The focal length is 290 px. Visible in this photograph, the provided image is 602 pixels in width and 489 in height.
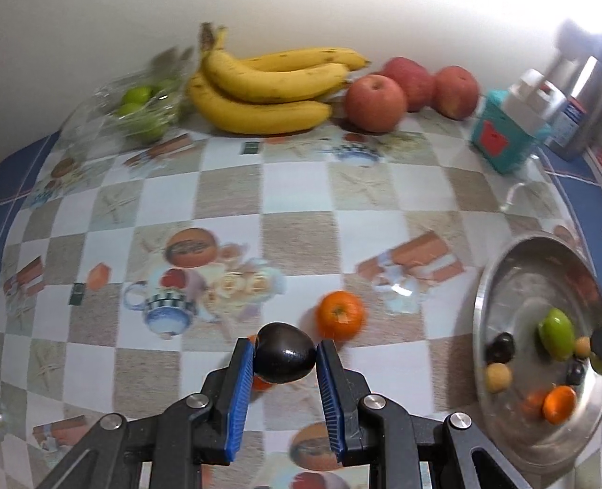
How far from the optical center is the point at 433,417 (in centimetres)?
18.0

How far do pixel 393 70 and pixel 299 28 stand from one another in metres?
0.134

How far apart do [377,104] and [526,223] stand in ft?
0.725

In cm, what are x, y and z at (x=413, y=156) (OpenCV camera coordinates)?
(12.9, -10.2, 30.3)

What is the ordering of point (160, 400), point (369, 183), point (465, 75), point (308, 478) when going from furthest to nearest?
point (465, 75)
point (369, 183)
point (160, 400)
point (308, 478)

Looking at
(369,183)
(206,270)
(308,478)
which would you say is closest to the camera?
(308,478)

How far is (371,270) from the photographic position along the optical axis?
239 millimetres

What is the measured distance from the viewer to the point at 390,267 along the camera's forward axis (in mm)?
240

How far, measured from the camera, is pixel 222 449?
0.194 feet

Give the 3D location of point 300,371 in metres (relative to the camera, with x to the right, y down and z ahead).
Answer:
(0.000, 0.054, 0.115)

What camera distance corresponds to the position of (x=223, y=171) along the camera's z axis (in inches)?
11.37

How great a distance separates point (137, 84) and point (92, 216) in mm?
226

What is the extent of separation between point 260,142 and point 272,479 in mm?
324

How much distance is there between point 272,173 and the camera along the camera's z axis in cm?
28.6

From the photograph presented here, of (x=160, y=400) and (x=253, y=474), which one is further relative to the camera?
(x=160, y=400)

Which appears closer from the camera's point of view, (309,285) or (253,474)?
(253,474)

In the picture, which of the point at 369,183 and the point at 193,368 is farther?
the point at 369,183

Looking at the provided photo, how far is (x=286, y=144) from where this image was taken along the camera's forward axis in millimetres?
307

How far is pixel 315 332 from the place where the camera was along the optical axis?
215mm

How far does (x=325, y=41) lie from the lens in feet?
1.061

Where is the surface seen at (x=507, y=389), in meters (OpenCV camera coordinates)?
(0.189, 0.123, 0.185)

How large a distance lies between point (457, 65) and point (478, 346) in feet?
1.340

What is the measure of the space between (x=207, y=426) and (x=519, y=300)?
0.291 m
